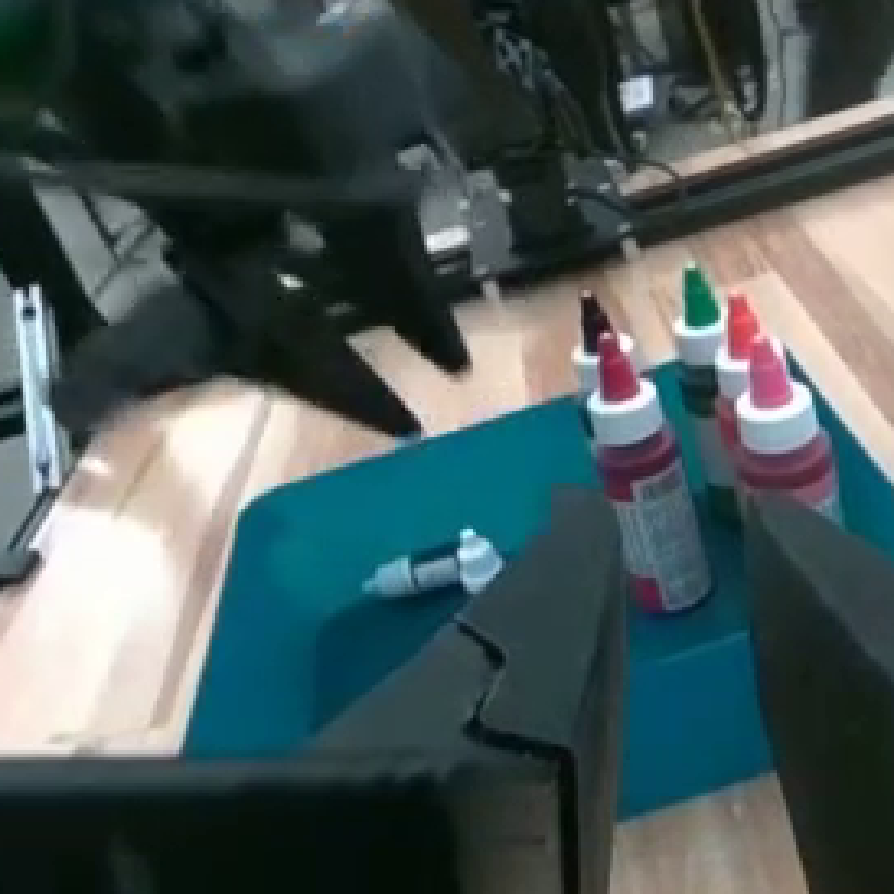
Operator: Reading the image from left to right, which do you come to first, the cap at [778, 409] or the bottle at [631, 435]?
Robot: the bottle
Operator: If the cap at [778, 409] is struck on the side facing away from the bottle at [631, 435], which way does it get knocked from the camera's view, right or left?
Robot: left
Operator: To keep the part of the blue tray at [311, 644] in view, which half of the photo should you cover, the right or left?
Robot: right
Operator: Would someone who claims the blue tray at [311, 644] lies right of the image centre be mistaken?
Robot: yes
